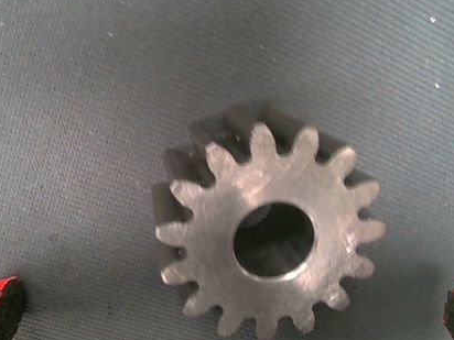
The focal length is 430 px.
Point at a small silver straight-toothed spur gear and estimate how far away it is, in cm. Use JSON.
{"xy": [283, 242], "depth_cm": 9.2}
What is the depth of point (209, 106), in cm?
9.4
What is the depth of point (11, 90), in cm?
8.8
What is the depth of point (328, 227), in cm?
8.1
